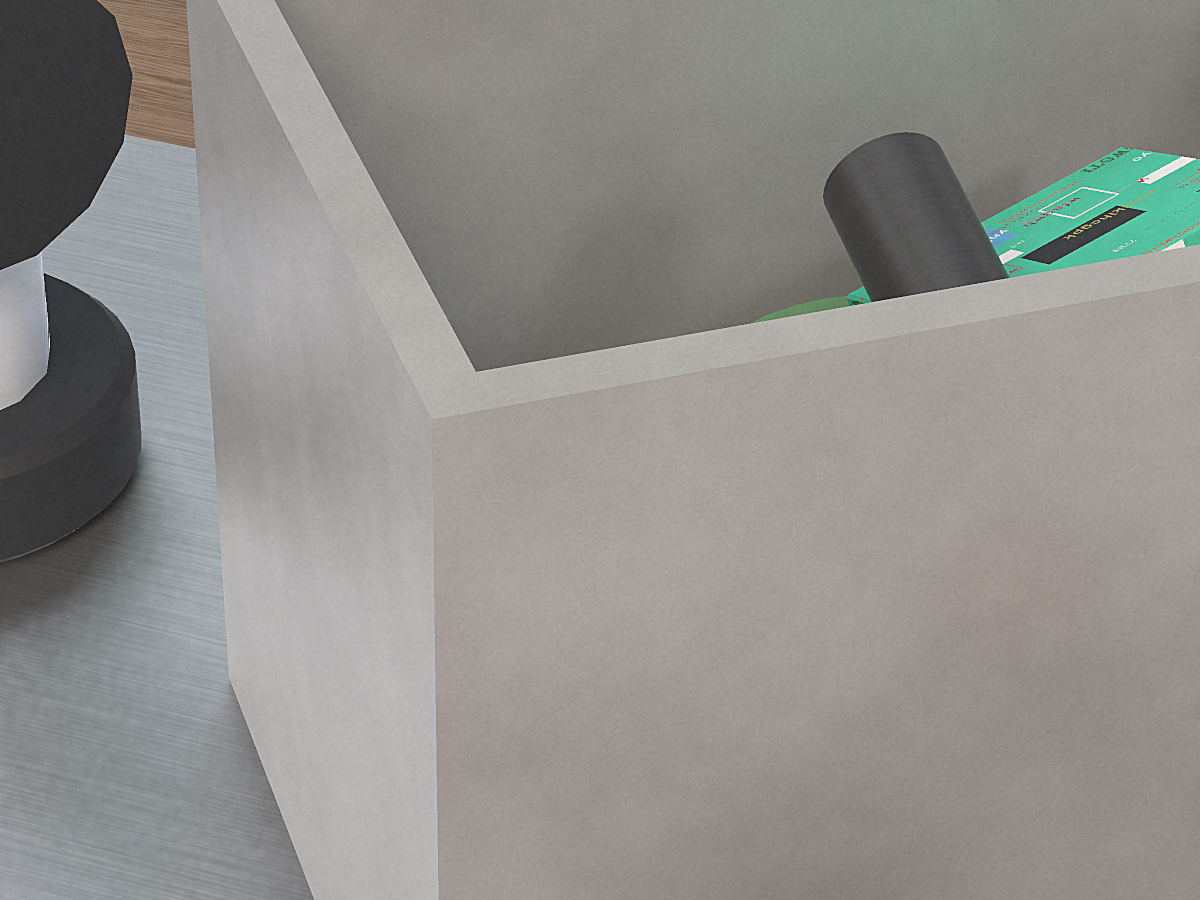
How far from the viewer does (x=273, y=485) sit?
74.6 cm

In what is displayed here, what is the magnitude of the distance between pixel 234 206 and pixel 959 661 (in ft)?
0.648

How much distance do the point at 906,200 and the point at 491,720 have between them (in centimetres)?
15.9

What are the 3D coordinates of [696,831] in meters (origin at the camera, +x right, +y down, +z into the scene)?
(0.020, 0.078, 0.663)

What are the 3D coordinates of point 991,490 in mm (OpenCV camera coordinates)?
(77, 8, 636)

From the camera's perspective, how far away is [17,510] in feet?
2.913

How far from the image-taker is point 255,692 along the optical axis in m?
0.824

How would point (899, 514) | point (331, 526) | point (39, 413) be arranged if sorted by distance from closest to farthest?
point (899, 514), point (331, 526), point (39, 413)

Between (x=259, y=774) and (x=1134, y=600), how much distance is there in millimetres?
262

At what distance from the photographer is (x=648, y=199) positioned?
0.803 m

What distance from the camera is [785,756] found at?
65.9cm

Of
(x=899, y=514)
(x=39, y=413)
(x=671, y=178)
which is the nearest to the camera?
(x=899, y=514)

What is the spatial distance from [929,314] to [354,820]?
0.640 ft

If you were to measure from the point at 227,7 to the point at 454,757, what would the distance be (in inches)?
7.14

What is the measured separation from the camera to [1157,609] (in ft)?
2.200

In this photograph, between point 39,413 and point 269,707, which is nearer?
point 269,707

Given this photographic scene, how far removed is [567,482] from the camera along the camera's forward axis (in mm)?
599

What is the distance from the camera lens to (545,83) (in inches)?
30.46

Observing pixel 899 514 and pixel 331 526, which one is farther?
pixel 331 526

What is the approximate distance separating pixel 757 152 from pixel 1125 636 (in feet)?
0.619

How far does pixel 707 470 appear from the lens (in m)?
0.609

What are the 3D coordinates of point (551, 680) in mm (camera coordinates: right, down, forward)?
(-9, 45, 626)
